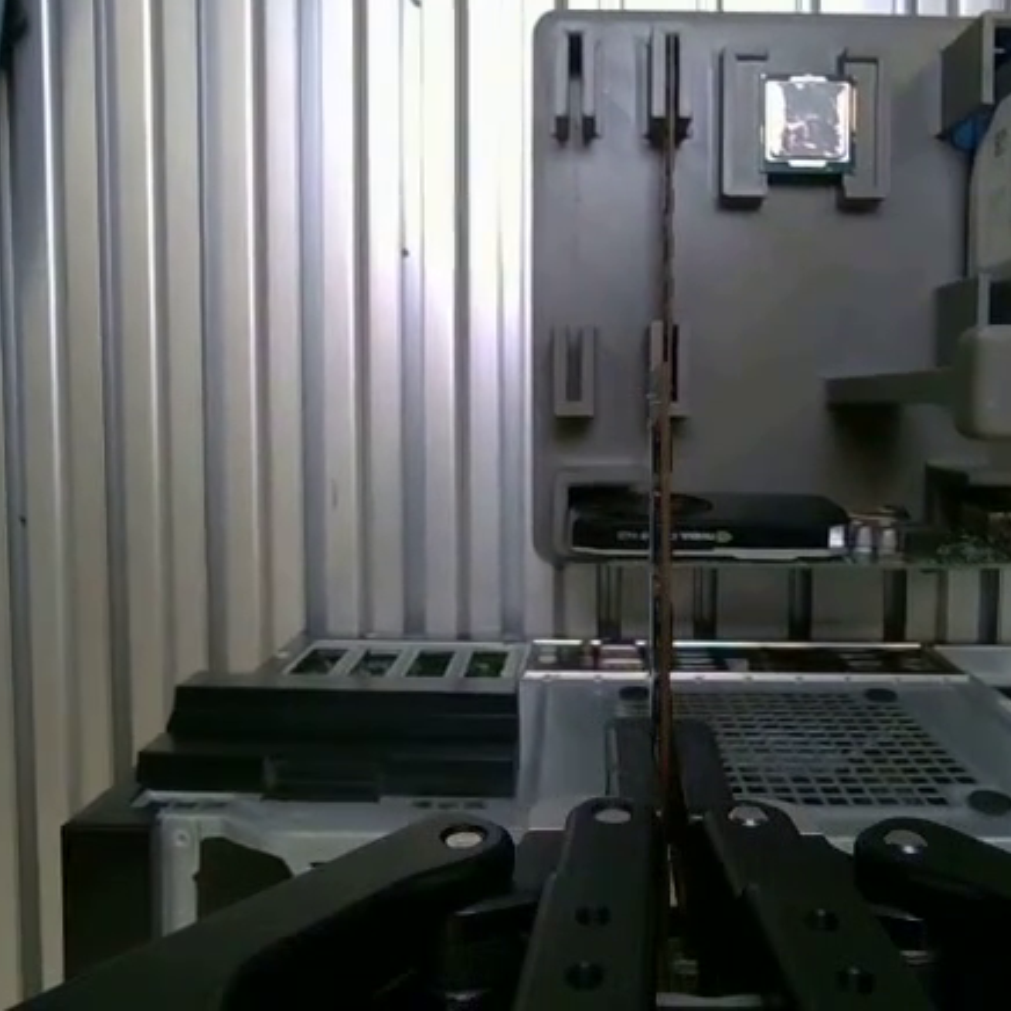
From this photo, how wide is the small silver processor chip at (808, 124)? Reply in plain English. The width of the small silver processor chip at (808, 124) is 3.4 cm.
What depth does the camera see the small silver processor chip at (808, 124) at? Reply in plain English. From the lens, the small silver processor chip at (808, 124) is about 34.5 cm away.
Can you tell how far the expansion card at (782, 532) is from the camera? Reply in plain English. Looking through the camera, the expansion card at (782, 532) is about 29.4 cm away.
